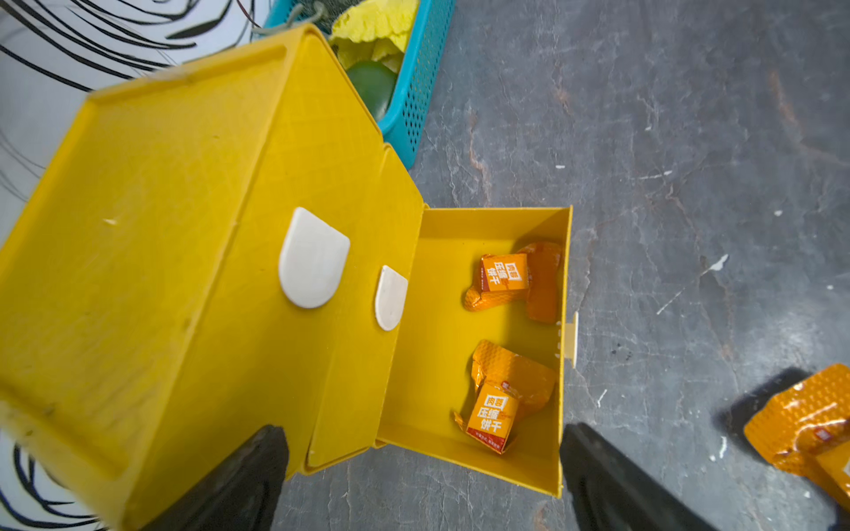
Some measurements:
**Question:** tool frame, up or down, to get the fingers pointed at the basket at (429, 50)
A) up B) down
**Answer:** A)

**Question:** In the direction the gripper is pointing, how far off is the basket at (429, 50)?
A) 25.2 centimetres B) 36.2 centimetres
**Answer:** B)

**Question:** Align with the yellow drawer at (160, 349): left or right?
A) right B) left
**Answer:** B)

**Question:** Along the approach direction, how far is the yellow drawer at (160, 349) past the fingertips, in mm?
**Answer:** 19 millimetres

